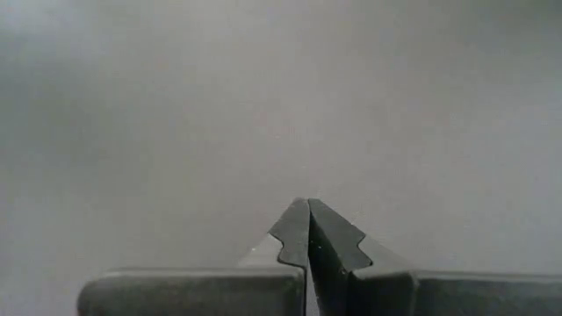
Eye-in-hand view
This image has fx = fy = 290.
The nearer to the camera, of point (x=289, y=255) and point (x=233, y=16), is point (x=289, y=255).
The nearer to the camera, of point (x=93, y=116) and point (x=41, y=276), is point (x=41, y=276).
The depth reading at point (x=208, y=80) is 193 mm.
